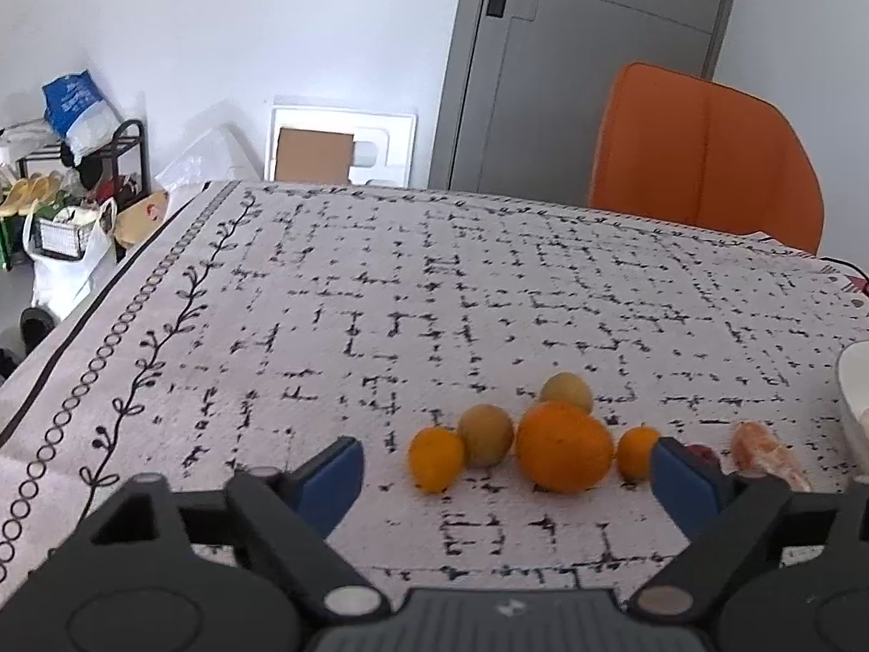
- At what distance from the camera does the small orange fruit at x=564, y=449 appear? (in millimeters) No need to be exact.
- 212 mm.
- Find the true width of the small orange fruit at x=564, y=449. (in millimeters) No need to be exact.
- 43 mm.
